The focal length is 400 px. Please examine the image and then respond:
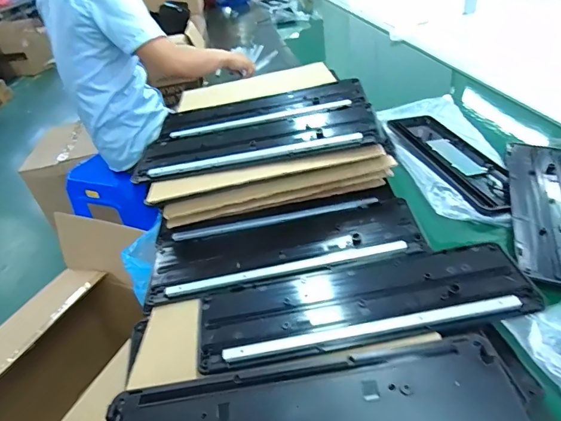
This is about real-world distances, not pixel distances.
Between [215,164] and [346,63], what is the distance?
1.936 m

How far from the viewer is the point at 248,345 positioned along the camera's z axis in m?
0.405

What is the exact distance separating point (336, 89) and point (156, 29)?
678mm

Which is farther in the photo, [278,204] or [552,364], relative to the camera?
[278,204]

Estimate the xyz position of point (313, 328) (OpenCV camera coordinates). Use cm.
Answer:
(3.5, 12.2, 41.9)

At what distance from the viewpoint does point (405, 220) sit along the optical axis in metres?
0.524

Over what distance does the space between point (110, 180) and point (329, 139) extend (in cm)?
100.8

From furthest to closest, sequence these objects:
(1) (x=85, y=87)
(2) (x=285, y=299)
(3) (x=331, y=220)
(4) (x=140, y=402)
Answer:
(1) (x=85, y=87)
(3) (x=331, y=220)
(2) (x=285, y=299)
(4) (x=140, y=402)

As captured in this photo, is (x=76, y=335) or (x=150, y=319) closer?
(x=150, y=319)

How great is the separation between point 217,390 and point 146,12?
3.381ft

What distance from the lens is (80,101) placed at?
1.151 metres

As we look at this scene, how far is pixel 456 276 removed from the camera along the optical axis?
45.1 centimetres

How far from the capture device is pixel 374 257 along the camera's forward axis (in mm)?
490

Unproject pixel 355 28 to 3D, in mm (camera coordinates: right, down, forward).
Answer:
(411, -1001, 2225)

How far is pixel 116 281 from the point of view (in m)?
1.097

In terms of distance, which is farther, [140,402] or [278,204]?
[278,204]

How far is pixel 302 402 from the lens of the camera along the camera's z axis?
0.359m

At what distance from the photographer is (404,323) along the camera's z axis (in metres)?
0.404

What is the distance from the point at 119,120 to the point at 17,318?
59.6cm

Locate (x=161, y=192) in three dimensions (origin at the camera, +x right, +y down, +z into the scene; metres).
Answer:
(-0.162, -0.024, 0.548)

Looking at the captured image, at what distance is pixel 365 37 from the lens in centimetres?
208.9

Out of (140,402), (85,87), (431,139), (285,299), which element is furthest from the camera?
(85,87)

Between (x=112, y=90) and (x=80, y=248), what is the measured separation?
463 mm
